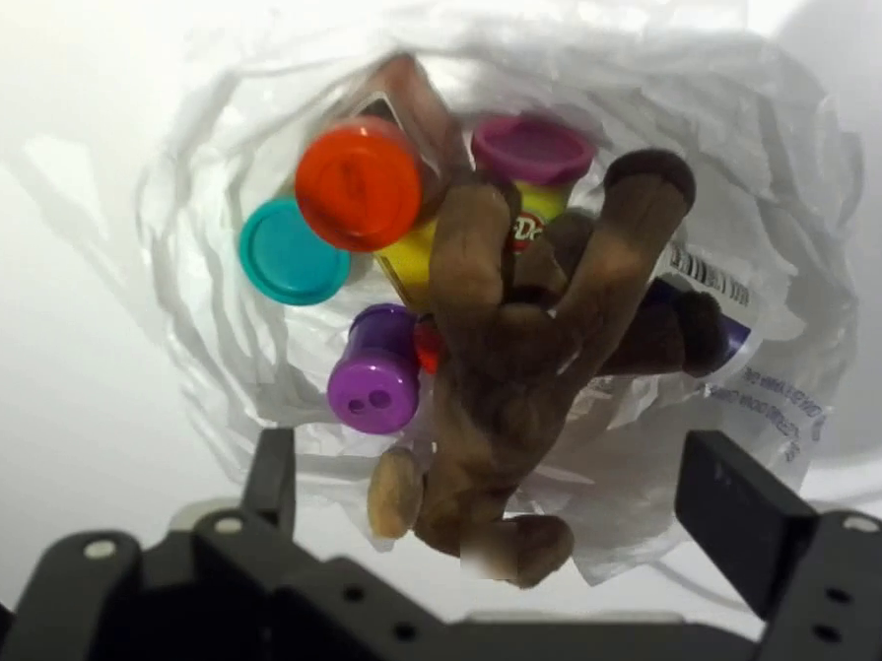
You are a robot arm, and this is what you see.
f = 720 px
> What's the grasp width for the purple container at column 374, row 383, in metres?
0.041 metres
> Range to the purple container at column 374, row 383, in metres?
0.349 metres
